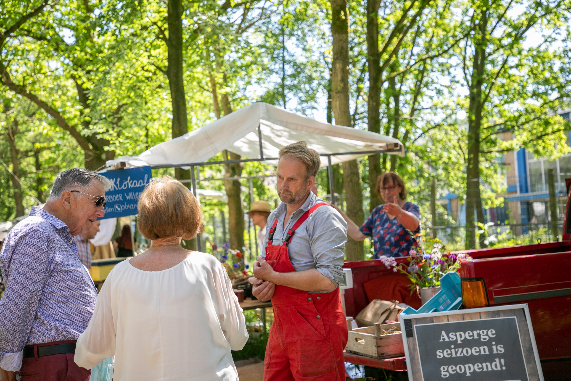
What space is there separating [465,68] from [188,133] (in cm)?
1278

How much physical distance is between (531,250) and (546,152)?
15252 millimetres

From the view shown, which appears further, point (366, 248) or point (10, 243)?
point (366, 248)

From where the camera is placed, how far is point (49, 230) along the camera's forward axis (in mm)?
2496

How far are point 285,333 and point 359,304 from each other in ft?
6.50

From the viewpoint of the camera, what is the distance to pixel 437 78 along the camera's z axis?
54.2 ft

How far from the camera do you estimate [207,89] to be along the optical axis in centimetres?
1569

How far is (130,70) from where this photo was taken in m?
12.5

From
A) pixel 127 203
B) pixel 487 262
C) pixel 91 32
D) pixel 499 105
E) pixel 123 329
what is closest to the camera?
pixel 123 329

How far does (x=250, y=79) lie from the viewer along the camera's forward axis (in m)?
16.5

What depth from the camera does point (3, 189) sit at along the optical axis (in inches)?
960

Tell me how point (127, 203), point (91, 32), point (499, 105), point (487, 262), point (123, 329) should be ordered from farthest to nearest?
point (499, 105) → point (91, 32) → point (127, 203) → point (487, 262) → point (123, 329)

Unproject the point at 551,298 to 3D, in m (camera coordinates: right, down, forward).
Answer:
(1.84, 0.74, 3.39)

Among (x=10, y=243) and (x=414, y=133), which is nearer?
(x=10, y=243)

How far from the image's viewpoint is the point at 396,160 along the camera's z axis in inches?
598

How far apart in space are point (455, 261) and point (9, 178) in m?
24.0

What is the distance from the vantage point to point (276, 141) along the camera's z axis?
23.8 ft

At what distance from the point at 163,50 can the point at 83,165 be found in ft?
23.2

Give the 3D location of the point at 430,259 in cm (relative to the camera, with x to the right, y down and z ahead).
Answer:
(130, 62, 441)

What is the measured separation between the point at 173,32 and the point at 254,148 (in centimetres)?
243

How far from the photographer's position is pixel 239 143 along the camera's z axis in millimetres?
7883

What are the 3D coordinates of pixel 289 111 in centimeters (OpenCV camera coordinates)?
(5, -95, 586)

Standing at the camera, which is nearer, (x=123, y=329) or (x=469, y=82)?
(x=123, y=329)
